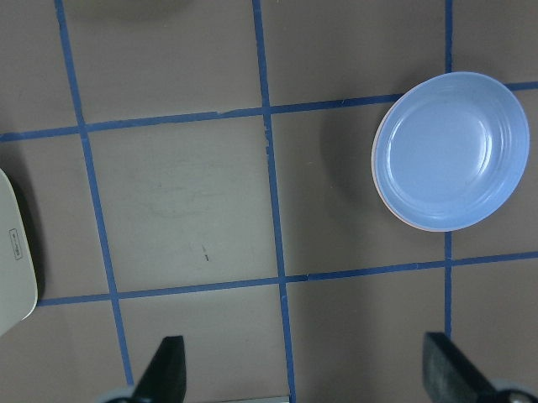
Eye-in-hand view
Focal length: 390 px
**Question:** Forward gap along the approach axis between gripper tips and the blue plate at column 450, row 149?
Options: 23.9 cm | 59.6 cm | 37.7 cm
**Answer:** 37.7 cm

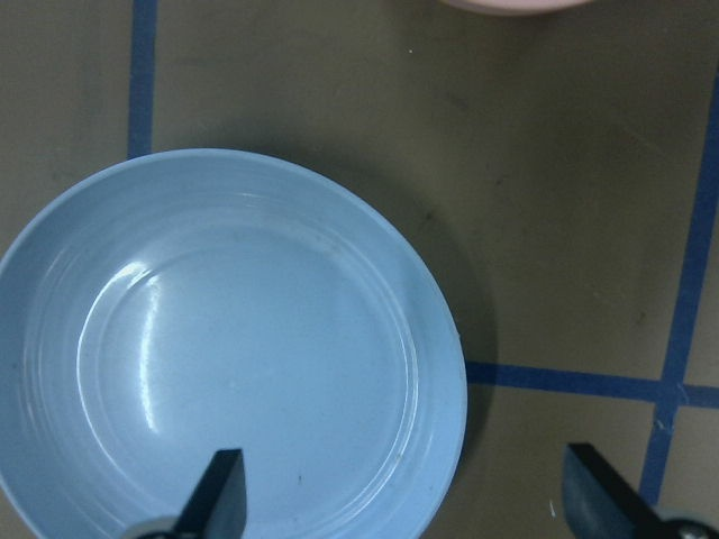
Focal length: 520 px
**Question:** Forward gap along the approach axis between gripper tips and the blue plate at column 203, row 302?
Options: 6.6 cm | 4.1 cm
**Answer:** 6.6 cm

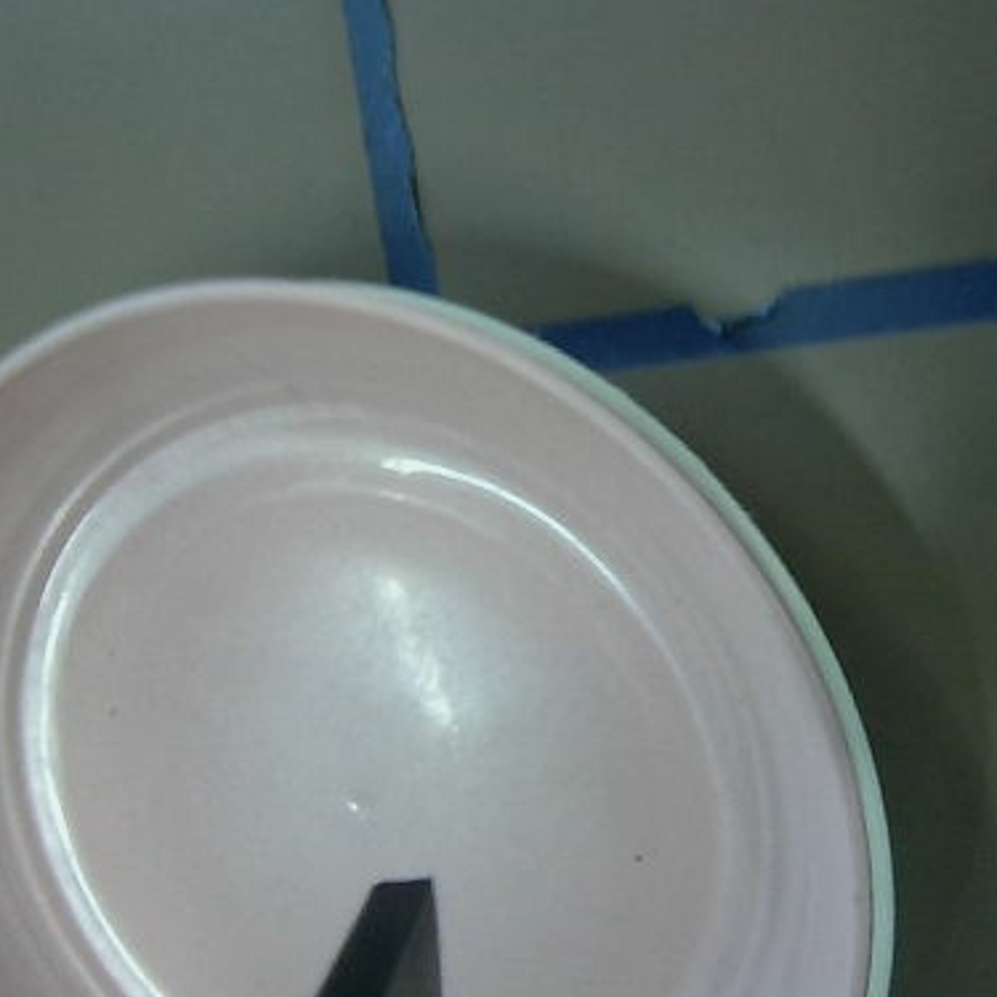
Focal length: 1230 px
**Question:** Forward gap along the approach axis between gripper tips and the pink plate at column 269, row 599?
Options: 8.8 cm | 12.5 cm
**Answer:** 8.8 cm

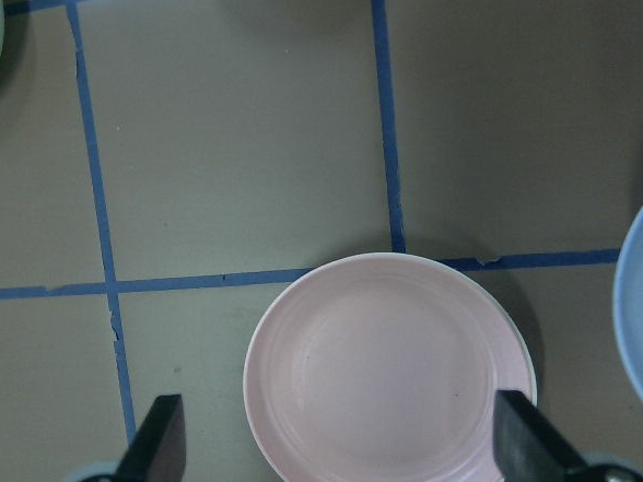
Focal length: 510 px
**Question:** Forward gap along the approach axis between gripper tips and the pink plate at column 378, row 359?
Options: 22.4 cm | 10.7 cm | 5.1 cm
**Answer:** 22.4 cm

